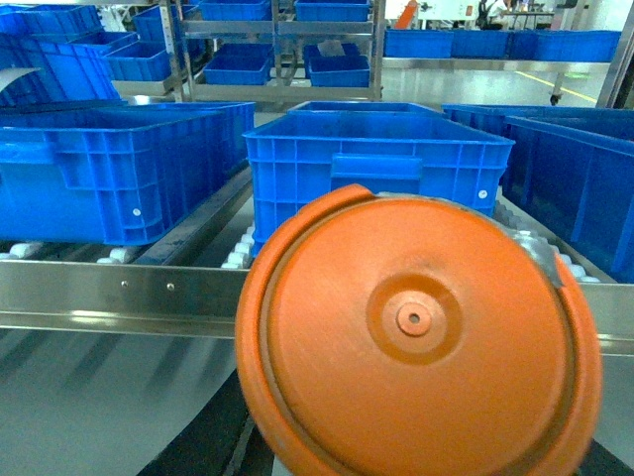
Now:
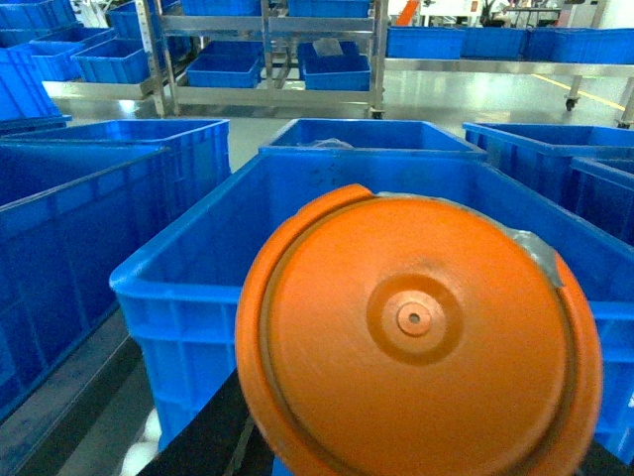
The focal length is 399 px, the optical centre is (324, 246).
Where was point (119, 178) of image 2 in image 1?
[200, 124]
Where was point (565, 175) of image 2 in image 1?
[502, 129]
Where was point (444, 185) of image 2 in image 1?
[417, 136]
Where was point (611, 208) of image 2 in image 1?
[525, 145]
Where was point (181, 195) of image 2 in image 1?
[226, 152]
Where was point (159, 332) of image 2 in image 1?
[264, 159]
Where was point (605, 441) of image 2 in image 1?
hidden
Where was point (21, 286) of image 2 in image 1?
[164, 170]
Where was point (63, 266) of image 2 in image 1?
[178, 168]
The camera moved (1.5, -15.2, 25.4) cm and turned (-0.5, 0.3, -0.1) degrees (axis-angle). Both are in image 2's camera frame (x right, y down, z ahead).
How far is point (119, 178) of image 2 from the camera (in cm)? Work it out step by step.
Match in image 1: (200, 124)
Lens distortion: small
Corrected for the turn = (200, 124) rotated by (0.5, -0.3, 0.1) degrees = (198, 120)
Disparity in x = 198 - 119 = 79 px
Pixels from centre = 198 - 324 = -126 px
Depth = (focal length × move right - pixels from centre × move ahead) / disparity = (399 × 1.5 - (-126) × 25.4) / 79 = (598.5 - (-3200.4)) / 79 = 3798.9 / 79 = 48.1 cm
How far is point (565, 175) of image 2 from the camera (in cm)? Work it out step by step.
Match in image 1: (502, 129)
Lens distortion: small
Corrected for the turn = (502, 129) rotated by (0.5, -0.3, 0.1) degrees = (500, 126)
Disparity in x = 500 - 565 = -65 px
Pixels from centre = 500 - 324 = 176 px
Depth = (focal length × move right - pixels from centre × move ahead) / disparity = (399 × 1.5 - 176 × 25.4) / (-65) = (598.5 - 4470.4) / (-65) = -3871.9 / (-65) = 59.6 cm
